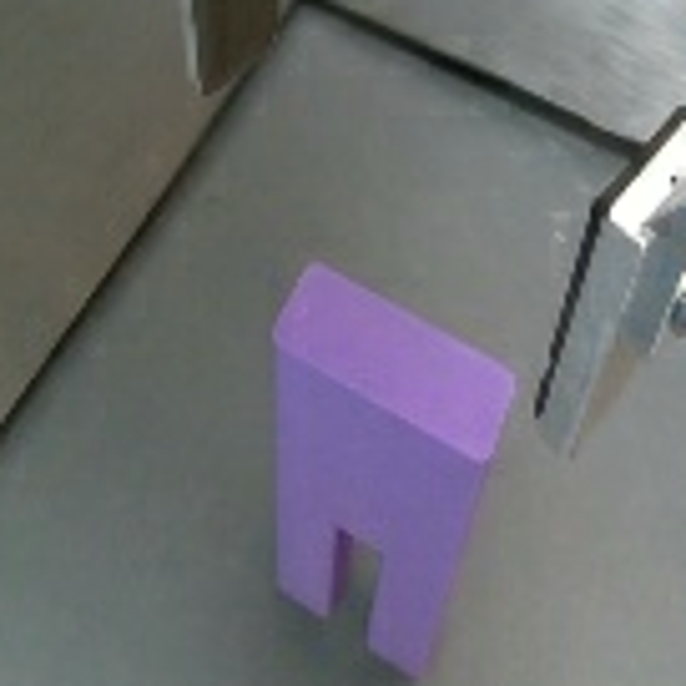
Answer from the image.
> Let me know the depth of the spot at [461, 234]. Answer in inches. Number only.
13.1
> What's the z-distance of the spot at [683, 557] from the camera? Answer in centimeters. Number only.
27.1
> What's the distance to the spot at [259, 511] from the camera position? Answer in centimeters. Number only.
27.0
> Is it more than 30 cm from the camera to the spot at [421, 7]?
yes
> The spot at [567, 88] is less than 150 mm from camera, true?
no
